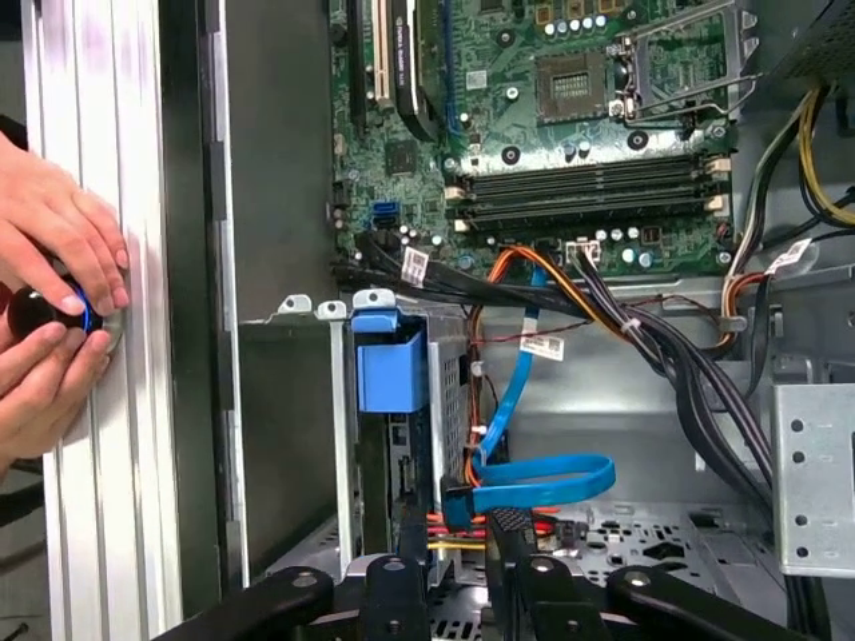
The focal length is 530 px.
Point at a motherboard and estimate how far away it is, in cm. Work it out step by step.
Position in the image: (563, 127)
Opposite edges: (334, 138), (735, 138)
Size in pixels = 735 - 334 = 401 px
Physical size ≈ 24.7 cm
Depth = focal length · physical size / size in pixels = 530 · 24.7 / 401 = 32.6 cm
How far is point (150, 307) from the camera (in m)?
0.427
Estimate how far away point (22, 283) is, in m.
0.396
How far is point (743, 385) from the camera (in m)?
0.245
